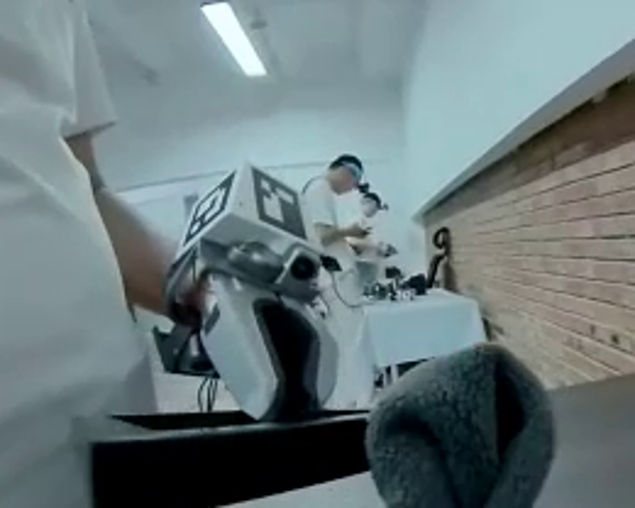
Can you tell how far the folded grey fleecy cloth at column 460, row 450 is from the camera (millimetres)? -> 76 mm from the camera.
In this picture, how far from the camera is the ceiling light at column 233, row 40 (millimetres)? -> I'd say 3215 mm.
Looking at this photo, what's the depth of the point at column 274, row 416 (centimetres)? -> Around 19.6 cm.
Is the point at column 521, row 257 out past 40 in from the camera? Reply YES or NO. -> YES
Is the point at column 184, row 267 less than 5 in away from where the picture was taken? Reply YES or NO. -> NO
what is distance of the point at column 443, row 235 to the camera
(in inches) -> About 117.9 in.
